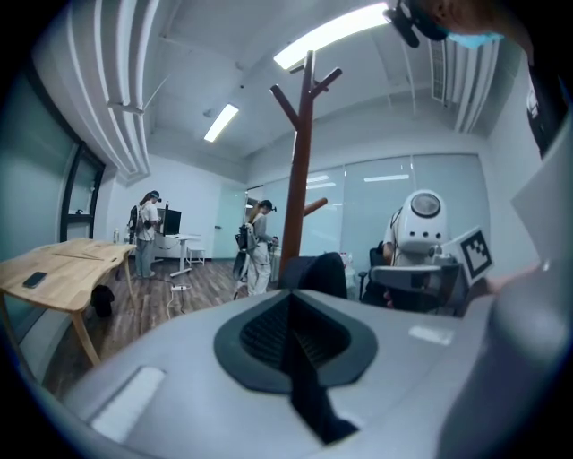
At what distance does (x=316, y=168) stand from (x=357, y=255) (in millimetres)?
1967

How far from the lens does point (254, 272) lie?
2099 mm

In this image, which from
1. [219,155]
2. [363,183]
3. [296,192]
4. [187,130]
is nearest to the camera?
[296,192]

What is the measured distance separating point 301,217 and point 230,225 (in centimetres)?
443.8

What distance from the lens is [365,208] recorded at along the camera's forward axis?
210.8 centimetres

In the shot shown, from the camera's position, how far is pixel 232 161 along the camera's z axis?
13.586 ft

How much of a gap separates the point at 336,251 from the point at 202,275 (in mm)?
2919

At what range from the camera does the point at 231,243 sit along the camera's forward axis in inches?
168.63

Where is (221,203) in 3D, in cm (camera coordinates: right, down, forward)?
(-209.4, -73.7, 398.8)

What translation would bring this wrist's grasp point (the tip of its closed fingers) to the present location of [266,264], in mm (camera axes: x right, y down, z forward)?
(-340, 542, 1913)

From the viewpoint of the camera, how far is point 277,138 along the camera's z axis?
3.357m

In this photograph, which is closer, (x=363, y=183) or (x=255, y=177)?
(x=363, y=183)

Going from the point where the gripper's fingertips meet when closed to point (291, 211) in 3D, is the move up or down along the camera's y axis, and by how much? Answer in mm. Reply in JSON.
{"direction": "up", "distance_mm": 81}

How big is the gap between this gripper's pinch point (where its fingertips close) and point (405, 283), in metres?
0.156

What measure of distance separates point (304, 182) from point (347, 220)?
7.488ft

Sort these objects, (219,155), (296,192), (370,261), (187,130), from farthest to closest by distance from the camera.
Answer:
(219,155) → (187,130) → (370,261) → (296,192)

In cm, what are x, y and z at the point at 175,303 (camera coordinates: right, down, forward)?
(-162.1, 111.9, 146.7)

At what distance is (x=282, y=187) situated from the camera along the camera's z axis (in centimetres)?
342.4

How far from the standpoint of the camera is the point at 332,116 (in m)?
2.584

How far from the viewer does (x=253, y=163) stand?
14.691 feet

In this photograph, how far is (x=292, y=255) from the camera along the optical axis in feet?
0.767

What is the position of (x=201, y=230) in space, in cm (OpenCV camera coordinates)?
(-252.8, 13.3, 358.4)

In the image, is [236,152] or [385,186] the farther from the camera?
[236,152]

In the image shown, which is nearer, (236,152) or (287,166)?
(287,166)

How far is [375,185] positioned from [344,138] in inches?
49.27

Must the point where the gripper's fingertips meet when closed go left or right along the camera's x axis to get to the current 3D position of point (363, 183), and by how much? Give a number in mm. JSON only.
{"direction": "right", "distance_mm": 1348}

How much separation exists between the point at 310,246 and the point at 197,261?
3.204 m
